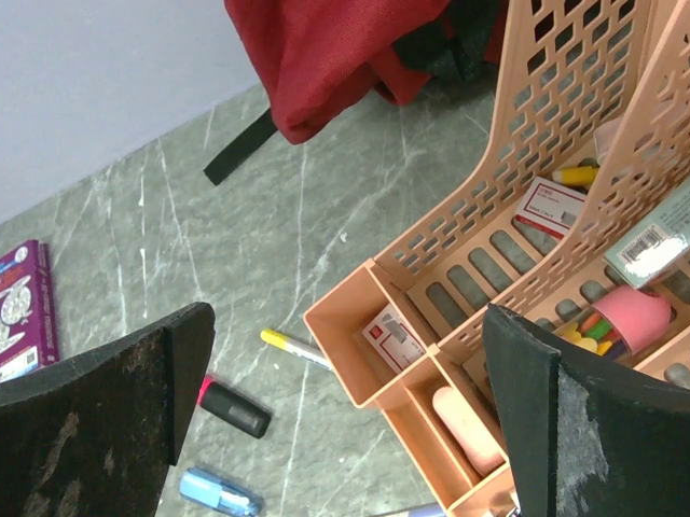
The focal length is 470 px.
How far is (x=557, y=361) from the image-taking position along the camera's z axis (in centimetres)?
9.2

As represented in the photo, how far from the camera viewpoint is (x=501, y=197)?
386mm

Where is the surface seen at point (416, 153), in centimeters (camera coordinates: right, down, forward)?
(7.2, -10.5, 46.3)

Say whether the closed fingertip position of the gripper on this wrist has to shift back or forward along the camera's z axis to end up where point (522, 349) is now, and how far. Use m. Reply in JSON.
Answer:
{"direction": "back", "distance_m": 0.040}

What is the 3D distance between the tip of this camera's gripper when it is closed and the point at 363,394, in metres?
0.203

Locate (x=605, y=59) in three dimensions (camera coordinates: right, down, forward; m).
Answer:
(0.174, -0.133, 0.301)

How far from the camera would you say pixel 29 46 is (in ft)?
1.660

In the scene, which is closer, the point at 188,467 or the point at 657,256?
the point at 657,256

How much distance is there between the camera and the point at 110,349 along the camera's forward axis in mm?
106

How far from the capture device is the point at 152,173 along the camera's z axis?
2.056 ft

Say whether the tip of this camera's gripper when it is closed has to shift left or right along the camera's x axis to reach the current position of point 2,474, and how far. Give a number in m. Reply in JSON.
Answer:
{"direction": "left", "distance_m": 0.048}

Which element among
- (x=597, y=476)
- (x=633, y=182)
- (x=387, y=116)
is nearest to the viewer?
(x=597, y=476)

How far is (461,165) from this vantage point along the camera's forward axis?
17.20 inches

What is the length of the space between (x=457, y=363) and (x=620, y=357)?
110 mm

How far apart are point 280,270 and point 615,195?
0.318 m

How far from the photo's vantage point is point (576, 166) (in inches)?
15.01

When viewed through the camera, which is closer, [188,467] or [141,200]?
[188,467]

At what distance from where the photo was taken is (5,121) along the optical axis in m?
0.585

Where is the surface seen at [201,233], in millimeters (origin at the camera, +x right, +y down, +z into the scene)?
(-168, -30, 554)

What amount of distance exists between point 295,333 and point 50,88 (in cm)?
41.5

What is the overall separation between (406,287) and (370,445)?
5.40 inches

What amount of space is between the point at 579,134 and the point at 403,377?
239mm

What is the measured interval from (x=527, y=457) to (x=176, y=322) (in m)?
0.094

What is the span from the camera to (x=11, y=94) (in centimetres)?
55.4

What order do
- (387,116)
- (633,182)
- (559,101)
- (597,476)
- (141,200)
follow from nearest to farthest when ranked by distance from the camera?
(597,476) → (633,182) → (559,101) → (387,116) → (141,200)

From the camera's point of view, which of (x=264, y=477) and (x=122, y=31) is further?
(x=122, y=31)

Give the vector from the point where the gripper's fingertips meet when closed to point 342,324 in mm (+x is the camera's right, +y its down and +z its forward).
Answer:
(-3, 37, 243)
